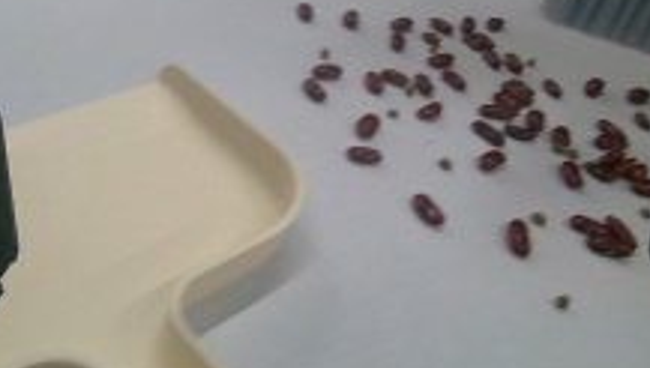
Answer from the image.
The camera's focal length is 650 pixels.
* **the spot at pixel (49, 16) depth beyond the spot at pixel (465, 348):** 0.083m
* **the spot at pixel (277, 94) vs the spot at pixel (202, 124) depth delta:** 0.040m
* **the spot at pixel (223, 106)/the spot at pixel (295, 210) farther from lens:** the spot at pixel (223, 106)
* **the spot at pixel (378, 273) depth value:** 0.226m
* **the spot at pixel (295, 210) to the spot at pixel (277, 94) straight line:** 0.096m
